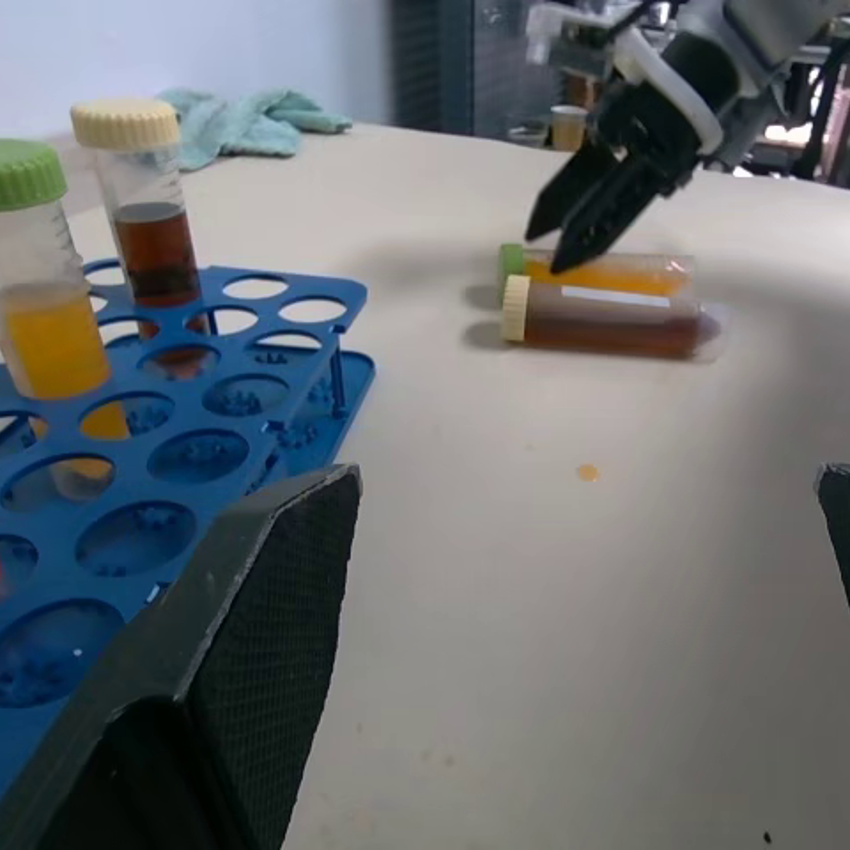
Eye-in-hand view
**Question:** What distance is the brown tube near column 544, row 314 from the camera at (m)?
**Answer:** About 0.364 m.

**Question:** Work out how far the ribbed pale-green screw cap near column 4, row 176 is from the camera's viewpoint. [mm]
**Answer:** I'd say 184 mm.

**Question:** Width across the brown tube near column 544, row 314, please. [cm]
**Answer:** Just about 3.0 cm.

